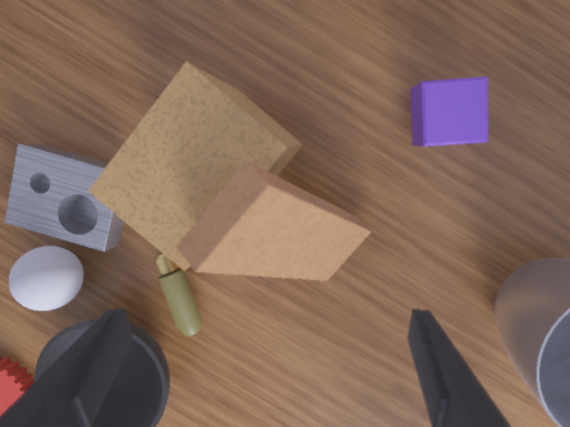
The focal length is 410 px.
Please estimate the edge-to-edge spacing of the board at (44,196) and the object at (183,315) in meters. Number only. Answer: 0.028
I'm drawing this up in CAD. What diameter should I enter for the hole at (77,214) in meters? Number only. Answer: 0.026
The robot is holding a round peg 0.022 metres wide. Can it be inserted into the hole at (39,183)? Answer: No.
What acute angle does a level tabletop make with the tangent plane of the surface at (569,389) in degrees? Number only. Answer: 82
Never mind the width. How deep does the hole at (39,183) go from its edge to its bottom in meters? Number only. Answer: 0.008
